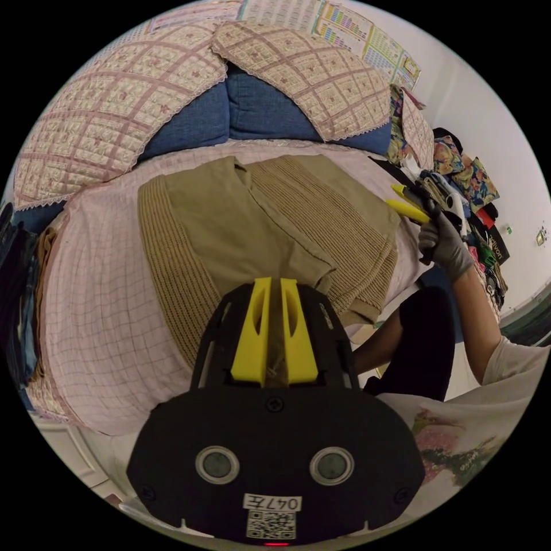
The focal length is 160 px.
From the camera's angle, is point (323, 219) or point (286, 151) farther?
point (286, 151)

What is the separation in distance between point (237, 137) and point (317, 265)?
71.8 centimetres

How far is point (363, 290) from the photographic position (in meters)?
0.30

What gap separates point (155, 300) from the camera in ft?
0.70

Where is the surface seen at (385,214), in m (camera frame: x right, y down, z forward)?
(0.319, -0.197, 0.393)

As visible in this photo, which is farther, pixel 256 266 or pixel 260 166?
pixel 260 166

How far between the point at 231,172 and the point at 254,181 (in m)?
0.06

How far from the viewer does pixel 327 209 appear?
343mm

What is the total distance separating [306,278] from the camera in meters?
0.21

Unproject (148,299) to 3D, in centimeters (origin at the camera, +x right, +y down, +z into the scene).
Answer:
(-20.9, 3.0, 21.0)

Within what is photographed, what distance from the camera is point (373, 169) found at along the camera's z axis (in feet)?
2.04

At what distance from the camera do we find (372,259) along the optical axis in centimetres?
31.5

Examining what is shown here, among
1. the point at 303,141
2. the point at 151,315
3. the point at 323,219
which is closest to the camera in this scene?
the point at 151,315

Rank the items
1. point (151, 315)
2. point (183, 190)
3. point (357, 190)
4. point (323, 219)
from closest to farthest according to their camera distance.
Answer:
point (151, 315) → point (183, 190) → point (323, 219) → point (357, 190)

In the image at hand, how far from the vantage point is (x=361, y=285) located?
273 millimetres

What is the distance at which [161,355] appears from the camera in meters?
0.18

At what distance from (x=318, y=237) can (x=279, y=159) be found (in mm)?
325

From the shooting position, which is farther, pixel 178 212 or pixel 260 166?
pixel 260 166

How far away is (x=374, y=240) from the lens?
1.095 feet

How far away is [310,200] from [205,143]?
20.48 inches

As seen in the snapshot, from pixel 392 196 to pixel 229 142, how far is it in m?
0.73

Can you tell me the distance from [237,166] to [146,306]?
1.203 ft

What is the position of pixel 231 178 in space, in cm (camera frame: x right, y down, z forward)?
(-9.9, -21.3, 29.1)
